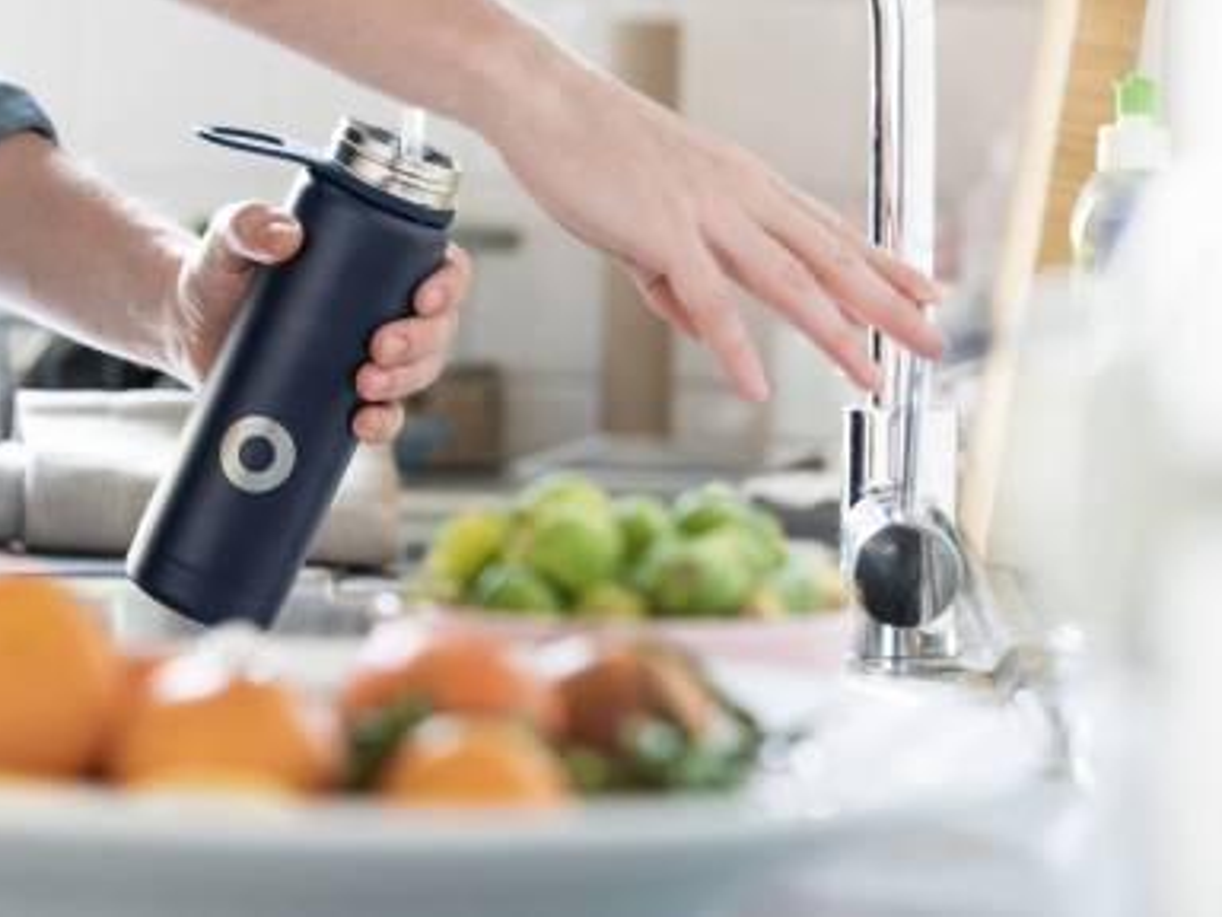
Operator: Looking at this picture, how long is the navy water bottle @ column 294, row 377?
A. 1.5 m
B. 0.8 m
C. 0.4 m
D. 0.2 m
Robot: D
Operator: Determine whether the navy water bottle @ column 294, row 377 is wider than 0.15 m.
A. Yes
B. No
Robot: B
